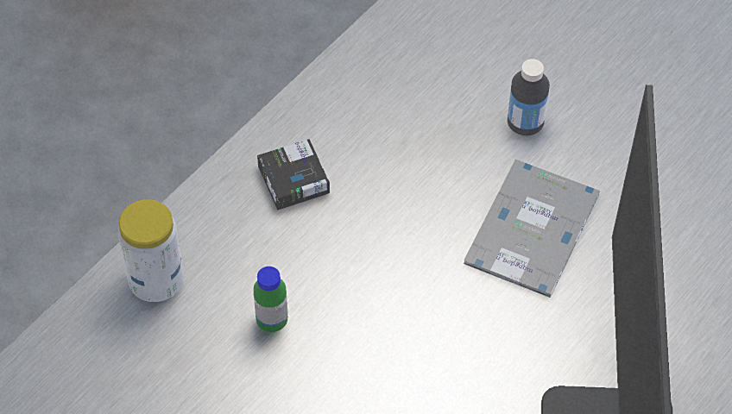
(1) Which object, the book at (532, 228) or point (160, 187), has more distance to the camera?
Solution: Point (160, 187).
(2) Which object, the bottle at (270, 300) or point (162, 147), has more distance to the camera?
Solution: Point (162, 147).
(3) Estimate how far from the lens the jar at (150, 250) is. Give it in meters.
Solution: About 2.24 m.
